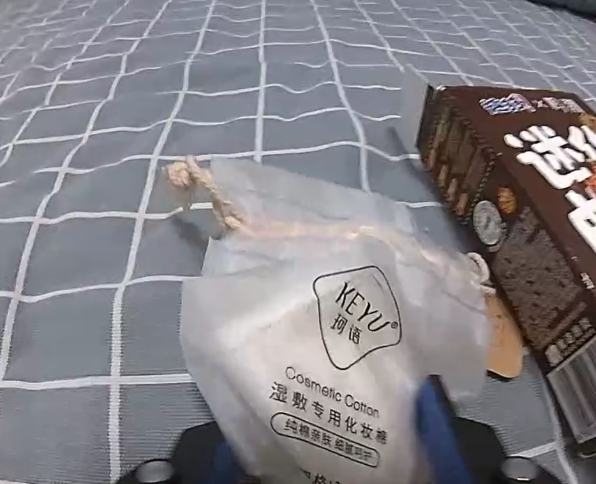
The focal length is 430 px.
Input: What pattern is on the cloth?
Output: A grid of white lines on grey.
Input: I want to know how far the brown cookie box at <570, 264> is from the camera. No need to be exact.
Output: The distance between the camera and the brown cookie box at <570, 264> comes out to 11 centimetres.
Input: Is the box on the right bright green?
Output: No, it's brown.
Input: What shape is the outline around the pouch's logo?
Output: A rounded, irregular diamond-like shape.
